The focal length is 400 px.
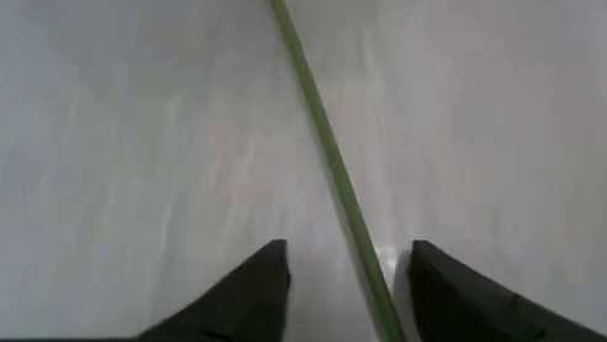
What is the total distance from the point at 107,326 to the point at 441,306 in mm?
75

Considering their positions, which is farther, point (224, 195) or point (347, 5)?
point (347, 5)

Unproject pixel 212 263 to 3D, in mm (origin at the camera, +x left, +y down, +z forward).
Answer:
(22, 22, 94)

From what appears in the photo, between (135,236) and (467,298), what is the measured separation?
0.07m

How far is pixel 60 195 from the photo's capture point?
0.327 ft

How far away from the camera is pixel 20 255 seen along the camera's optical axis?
0.09 meters

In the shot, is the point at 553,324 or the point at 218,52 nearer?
the point at 553,324

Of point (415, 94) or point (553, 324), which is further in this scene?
point (415, 94)

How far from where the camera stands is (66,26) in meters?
0.13

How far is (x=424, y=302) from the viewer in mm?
90

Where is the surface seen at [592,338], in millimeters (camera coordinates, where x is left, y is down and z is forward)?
(-43, 25, 57)

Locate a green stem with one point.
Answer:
(331,166)

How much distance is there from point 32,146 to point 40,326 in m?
0.05

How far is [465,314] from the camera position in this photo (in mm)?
71

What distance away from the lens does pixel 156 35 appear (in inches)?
5.06

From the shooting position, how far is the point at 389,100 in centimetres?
12.3

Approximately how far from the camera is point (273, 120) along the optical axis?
0.12m

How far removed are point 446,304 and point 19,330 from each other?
0.10 metres
